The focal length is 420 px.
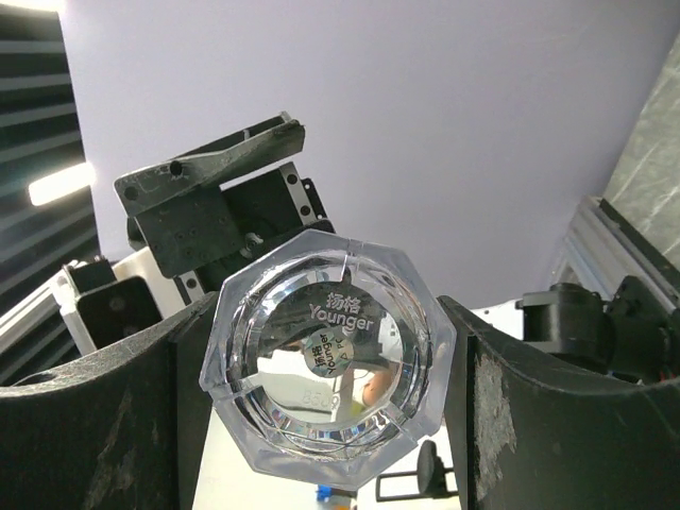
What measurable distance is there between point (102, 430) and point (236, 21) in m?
0.659

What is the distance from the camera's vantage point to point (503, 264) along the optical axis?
0.752 meters

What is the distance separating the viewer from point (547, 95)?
59.8 cm

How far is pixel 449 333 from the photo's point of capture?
11.7cm

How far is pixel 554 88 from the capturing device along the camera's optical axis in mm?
592

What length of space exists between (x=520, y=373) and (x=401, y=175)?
24.84 inches

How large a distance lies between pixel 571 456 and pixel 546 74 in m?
0.642

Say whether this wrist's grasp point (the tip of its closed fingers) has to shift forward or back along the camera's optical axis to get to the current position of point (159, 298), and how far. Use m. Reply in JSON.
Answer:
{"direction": "forward", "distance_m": 0.103}

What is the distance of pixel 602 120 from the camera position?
0.604m

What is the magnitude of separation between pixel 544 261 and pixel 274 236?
24.89 inches

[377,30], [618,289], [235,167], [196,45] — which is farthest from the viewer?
[196,45]

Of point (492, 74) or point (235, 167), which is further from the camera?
point (492, 74)

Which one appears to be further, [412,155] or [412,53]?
[412,155]

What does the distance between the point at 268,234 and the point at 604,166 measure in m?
0.604

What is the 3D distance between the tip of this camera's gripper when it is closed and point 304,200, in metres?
0.109

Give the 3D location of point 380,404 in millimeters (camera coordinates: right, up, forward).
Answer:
(9, -41, 113)

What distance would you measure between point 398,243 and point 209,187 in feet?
1.834

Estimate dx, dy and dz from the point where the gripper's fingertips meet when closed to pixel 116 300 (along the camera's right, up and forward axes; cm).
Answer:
(-13.0, -1.1, 9.0)

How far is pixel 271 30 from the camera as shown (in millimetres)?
602

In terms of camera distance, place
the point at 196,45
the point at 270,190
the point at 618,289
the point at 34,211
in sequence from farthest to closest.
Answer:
the point at 34,211 > the point at 196,45 > the point at 618,289 > the point at 270,190

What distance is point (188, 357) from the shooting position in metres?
0.105

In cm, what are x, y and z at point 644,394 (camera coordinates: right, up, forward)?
(3.4, -1.7, 4.8)

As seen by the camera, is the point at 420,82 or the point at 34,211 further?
the point at 34,211

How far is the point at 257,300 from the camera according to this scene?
0.392ft

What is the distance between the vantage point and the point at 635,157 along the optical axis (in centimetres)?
55.5

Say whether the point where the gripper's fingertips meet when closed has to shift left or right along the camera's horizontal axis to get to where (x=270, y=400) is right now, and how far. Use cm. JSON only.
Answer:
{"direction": "left", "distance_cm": 1.8}

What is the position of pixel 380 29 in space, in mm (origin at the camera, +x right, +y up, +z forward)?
(46, 313, 584)
